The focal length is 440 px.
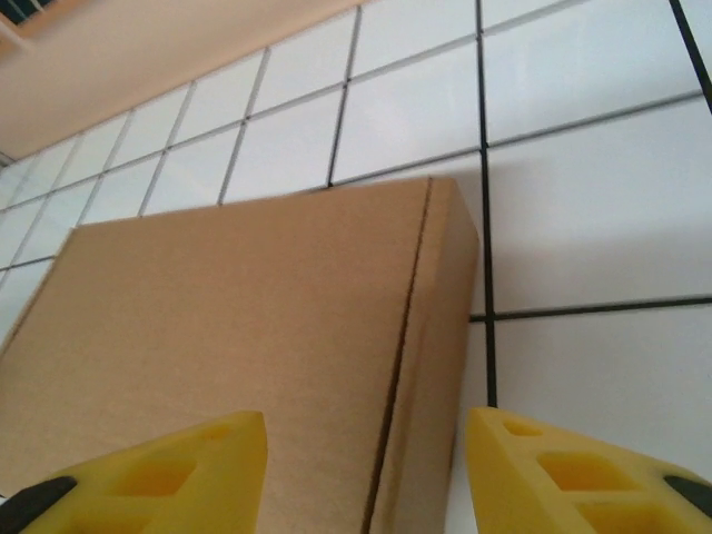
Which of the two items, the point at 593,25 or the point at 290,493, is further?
the point at 593,25

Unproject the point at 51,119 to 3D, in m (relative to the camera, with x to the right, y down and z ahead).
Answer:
(-0.420, -0.210, 0.601)

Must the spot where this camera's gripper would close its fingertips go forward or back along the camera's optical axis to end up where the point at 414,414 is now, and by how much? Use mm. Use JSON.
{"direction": "forward", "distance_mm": 49}

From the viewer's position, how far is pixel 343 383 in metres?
0.154

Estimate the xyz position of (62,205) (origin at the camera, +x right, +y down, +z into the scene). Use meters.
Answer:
(-0.323, -0.073, 0.480)

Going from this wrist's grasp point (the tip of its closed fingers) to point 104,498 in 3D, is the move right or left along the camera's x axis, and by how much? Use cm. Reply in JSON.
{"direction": "left", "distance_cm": 3.6}

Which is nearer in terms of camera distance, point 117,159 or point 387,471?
point 387,471

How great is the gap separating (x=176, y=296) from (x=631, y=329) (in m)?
0.203

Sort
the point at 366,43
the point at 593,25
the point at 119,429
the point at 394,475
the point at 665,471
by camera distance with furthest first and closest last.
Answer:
1. the point at 366,43
2. the point at 593,25
3. the point at 119,429
4. the point at 394,475
5. the point at 665,471

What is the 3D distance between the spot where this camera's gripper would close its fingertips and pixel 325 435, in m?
0.060

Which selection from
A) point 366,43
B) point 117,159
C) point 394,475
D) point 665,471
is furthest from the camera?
point 117,159

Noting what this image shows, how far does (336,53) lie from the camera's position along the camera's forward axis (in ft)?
1.175

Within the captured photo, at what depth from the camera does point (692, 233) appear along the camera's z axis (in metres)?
0.171

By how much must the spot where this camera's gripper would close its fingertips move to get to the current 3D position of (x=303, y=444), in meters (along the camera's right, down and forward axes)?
(-0.020, 0.025, 0.057)

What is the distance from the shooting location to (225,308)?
7.89 inches

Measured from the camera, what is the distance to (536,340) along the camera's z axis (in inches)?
7.07

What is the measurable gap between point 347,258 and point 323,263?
0.012 meters

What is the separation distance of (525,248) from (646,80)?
0.105m

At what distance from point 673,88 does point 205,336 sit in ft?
0.805

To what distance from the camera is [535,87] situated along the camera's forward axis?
243 mm

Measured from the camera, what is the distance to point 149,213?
380mm

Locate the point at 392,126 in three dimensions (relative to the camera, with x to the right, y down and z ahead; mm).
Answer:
(24, -94, 284)

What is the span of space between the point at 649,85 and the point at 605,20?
5.9 centimetres

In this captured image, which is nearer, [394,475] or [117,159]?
[394,475]

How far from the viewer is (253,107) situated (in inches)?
15.03

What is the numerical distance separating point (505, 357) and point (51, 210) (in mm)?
516

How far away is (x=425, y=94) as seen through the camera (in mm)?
284
